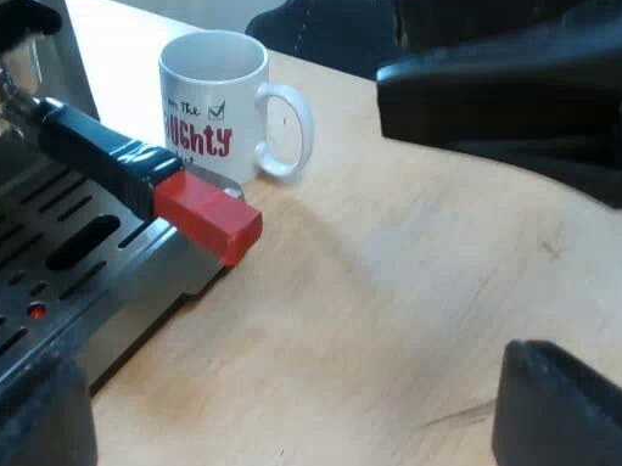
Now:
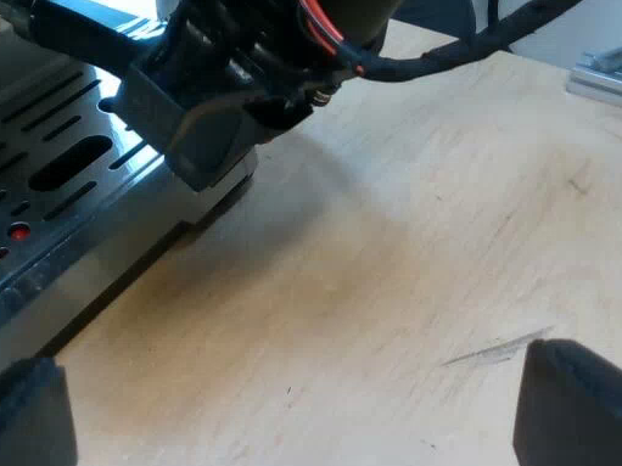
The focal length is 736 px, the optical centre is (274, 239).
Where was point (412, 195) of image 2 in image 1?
[396, 260]
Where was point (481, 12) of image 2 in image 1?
hidden
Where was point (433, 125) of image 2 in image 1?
[417, 191]
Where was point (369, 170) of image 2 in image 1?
[357, 236]
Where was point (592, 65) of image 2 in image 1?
hidden
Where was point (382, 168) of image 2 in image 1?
[369, 234]
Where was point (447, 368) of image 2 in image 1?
[427, 429]
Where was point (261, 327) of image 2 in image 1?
[256, 392]
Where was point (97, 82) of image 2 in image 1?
hidden
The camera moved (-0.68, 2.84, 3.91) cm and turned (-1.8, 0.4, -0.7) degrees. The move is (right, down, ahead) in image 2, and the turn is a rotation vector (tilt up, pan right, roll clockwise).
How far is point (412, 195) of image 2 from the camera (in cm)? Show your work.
In image 1: (396, 260)
Lens distortion: small
Without the rotation = (396, 260) rotated by (1.8, -0.4, 0.7) degrees = (391, 238)
Parallax in y = 238 - 195 = 43 px
Pixels from centre = 238 - 239 = -1 px
Depth = (focal length × move down - pixels from centre × move ahead) / parallax = (736 × 2.84 - (-1) × 3.91) / 43 = (2090.24 - (-3.91)) / 43 = 2094.15 / 43 = 48.7 cm
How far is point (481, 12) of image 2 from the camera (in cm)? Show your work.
In image 1: hidden, so can't triangulate
Depth by eye ≈ 138.1 cm
